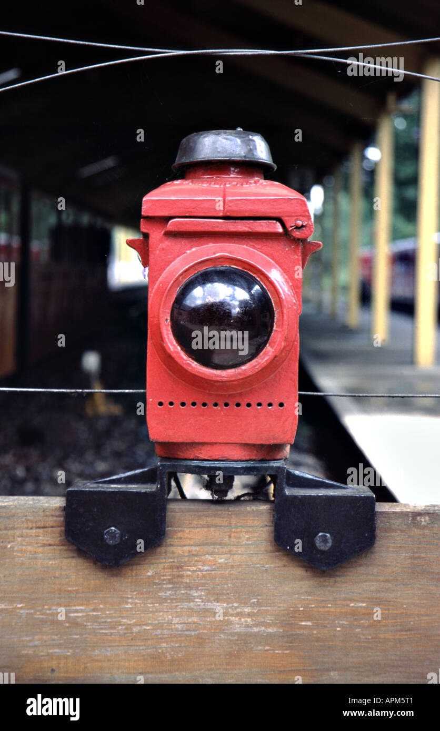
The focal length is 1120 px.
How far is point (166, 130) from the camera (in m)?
1.236
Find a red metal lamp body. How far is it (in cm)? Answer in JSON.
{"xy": [250, 247], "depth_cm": 97.2}
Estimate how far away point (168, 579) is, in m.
0.995
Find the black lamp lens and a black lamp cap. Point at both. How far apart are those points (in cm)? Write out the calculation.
Black lamp lens: at (222, 317), depth ≈ 95.7 cm
Black lamp cap: at (224, 148), depth ≈ 102.0 cm
Gap in the image plane ≈ 15.6 cm
Depth gap = 102.0 - 95.7 = 6.3 cm
Distance = √(gap in the image plane² + depth gap²) = √(15.6² + 6.3²) = 16.8 cm
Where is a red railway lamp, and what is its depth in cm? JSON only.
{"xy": [223, 356], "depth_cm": 96.3}
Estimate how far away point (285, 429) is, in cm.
99.4
